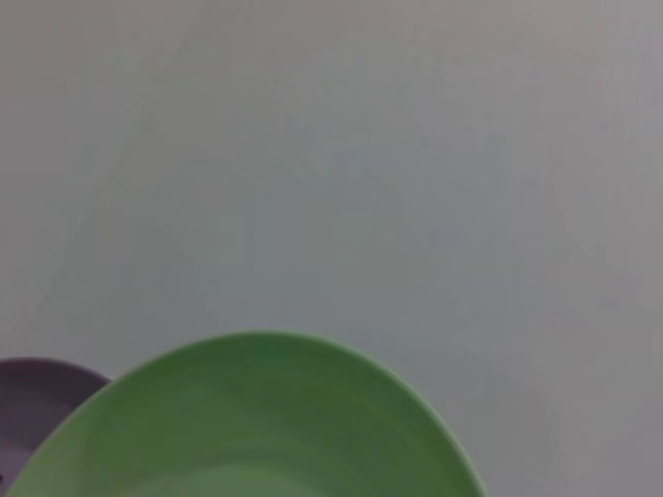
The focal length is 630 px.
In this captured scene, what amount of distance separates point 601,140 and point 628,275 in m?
0.134

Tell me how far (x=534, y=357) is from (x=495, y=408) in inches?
2.20

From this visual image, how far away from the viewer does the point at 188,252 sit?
608 millimetres

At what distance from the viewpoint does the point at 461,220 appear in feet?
1.946

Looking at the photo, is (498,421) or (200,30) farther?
(200,30)

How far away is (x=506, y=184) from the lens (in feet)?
1.966

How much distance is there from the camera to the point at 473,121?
62.1 centimetres

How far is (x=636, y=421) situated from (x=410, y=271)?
225 millimetres

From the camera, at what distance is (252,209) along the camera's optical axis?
615 millimetres

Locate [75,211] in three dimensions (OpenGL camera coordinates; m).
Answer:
(-0.262, 0.038, -0.628)

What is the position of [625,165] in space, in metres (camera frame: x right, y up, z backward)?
(0.268, 0.079, -0.592)

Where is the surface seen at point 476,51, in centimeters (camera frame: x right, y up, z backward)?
(14.0, 20.2, -64.1)

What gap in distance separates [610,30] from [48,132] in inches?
22.83

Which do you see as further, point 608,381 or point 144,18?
point 144,18

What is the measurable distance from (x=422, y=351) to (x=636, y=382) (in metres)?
0.180

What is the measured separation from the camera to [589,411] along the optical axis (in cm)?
53.2

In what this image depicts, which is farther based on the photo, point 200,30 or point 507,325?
point 200,30

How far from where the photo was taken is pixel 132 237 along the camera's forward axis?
24.27 inches

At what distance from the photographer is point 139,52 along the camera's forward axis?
679 millimetres

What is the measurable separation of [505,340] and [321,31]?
1.210 ft

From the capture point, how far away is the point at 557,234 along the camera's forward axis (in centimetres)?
58.0
